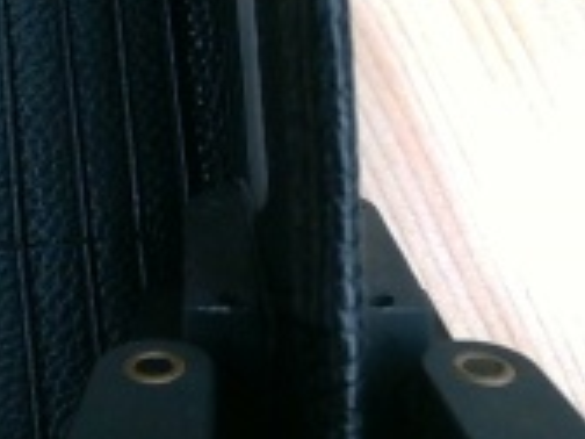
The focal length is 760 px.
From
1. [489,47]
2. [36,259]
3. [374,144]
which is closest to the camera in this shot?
[36,259]

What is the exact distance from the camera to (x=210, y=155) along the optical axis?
0.133m

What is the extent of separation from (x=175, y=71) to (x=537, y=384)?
0.277ft

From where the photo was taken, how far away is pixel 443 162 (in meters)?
0.186

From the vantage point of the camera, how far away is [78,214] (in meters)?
0.117

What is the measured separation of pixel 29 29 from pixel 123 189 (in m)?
0.030

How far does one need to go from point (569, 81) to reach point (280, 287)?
0.158 m

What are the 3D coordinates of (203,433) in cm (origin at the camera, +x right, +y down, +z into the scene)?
(-0.8, 1.8, 6.4)

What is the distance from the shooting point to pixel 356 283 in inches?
2.88

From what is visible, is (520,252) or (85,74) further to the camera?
(520,252)

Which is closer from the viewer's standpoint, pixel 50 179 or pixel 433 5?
pixel 50 179

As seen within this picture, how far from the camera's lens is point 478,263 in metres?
0.190

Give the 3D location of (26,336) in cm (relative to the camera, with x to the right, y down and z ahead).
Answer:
(-4.0, 1.7, 10.9)

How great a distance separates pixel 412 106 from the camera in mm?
183

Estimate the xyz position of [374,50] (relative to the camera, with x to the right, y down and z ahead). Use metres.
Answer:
(0.018, -0.039, 0.178)

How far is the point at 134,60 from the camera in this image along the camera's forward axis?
128mm

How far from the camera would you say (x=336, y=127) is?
0.236ft

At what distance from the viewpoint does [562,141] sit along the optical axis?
0.209 m

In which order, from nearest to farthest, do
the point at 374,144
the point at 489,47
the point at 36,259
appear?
the point at 36,259 → the point at 374,144 → the point at 489,47

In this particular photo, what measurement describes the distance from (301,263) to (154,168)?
58 mm

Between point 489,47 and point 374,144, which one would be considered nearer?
point 374,144

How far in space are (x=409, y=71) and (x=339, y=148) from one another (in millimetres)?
117
